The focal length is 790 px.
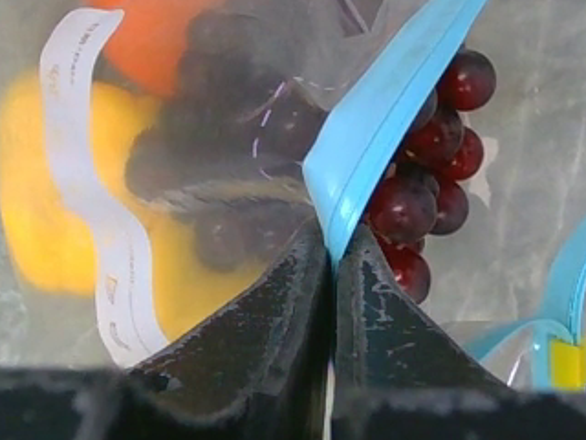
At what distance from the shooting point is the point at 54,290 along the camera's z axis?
337 mm

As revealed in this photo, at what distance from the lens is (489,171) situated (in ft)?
1.22

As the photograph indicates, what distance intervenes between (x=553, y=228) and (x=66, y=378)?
0.37 meters

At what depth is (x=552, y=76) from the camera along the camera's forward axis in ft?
1.19

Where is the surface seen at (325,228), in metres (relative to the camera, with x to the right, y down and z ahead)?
(0.006, 0.001, 0.130)

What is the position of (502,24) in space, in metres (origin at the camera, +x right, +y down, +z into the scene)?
(0.099, -0.091, 0.357)

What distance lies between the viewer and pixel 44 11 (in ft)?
1.18

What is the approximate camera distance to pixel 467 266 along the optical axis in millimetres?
381

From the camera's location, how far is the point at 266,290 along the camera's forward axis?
0.354ft

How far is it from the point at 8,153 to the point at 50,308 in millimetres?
95

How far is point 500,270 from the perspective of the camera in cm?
38.1

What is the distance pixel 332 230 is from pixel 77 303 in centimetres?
23.8

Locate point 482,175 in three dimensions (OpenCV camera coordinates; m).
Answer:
(0.091, -0.022, 0.371)

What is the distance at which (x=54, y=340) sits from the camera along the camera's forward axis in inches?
15.03

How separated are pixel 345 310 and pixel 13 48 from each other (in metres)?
0.31

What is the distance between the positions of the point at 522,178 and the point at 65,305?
216 millimetres

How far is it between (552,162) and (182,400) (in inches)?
12.90

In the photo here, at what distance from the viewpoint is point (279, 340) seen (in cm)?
9.1
